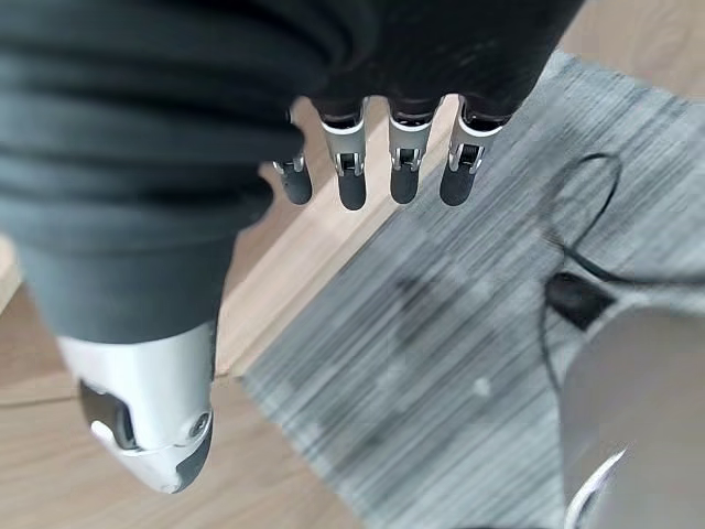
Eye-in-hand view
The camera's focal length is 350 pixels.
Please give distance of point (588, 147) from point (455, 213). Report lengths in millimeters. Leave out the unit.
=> 224
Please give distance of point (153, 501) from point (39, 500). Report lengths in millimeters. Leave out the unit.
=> 136
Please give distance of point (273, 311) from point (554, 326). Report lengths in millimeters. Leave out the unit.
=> 492
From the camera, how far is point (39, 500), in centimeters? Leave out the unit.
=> 36.0
